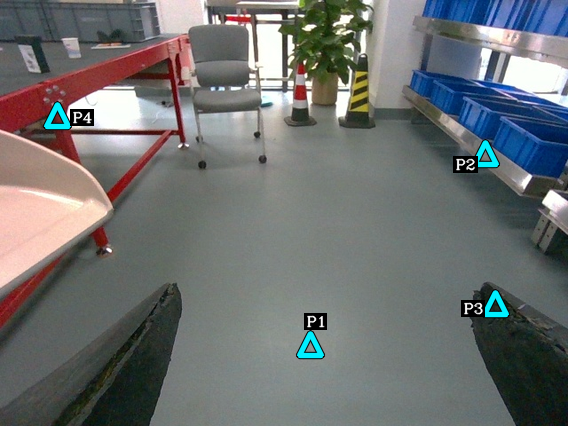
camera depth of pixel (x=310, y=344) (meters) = 1.3
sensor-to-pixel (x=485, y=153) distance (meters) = 2.0
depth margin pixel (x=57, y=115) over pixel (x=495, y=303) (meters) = 1.3
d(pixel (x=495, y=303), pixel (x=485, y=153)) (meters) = 2.2
